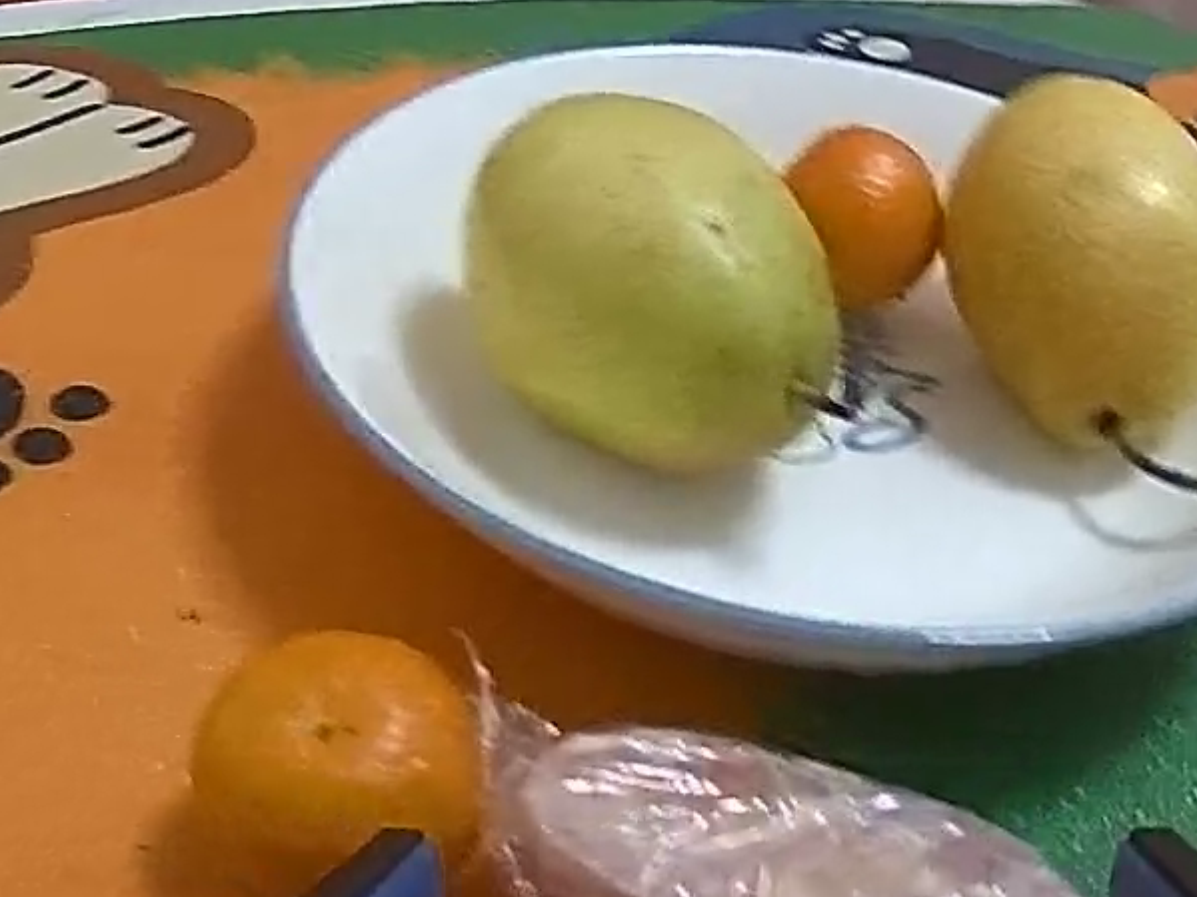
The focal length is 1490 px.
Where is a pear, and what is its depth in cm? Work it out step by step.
Position in the image: (648, 284)
Opposite edges: (501, 138), (793, 430)
Span in the image = √((793 − 501)² + (430 − 138)²) = 413 px
Physical span ≈ 7.3 cm
Depth = focal length × physical span / span in the image = 1490 × 7.3 / 413 = 26.3 cm
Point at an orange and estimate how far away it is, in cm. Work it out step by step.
Position in the image: (870, 194)
Opposite edges: (838, 130), (907, 287)
Span in the image = √((907 − 838)² + (287 − 130)²) = 171 px
Physical span ≈ 3.7 cm
Depth = focal length × physical span / span in the image = 1490 × 3.7 / 171 = 32.2 cm
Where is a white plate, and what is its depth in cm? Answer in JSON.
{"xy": [924, 528], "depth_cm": 27.7}
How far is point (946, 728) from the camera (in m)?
0.246
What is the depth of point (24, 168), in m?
0.345
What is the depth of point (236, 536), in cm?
25.3
